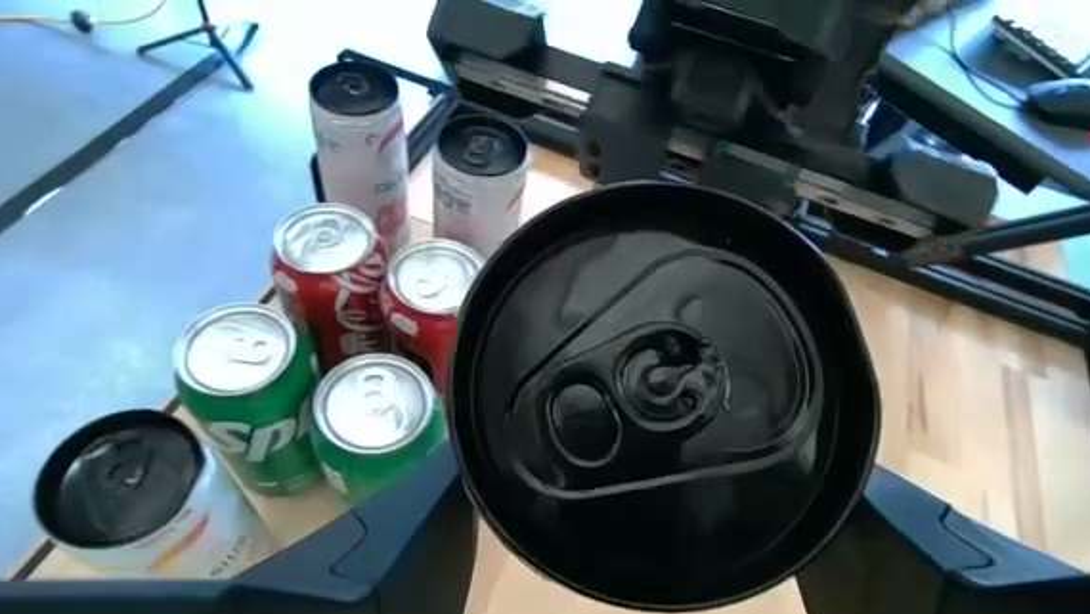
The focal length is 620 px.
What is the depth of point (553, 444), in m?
0.079
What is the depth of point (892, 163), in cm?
19.0
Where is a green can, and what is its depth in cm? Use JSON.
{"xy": [245, 360], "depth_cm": 29.9}
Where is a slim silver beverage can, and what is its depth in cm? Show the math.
Position in the image: (354, 88)
Edge pixels: (318, 163), (407, 151)
Size in pixels = sqrt((407 - 318)^2 + (163 - 151)^2) = 90 px
Real size ≈ 5.8 cm
Distance from the camera = focal length * real size / size in pixels = 620 * 5.8 / 90 = 40.0 cm
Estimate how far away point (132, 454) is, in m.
0.231
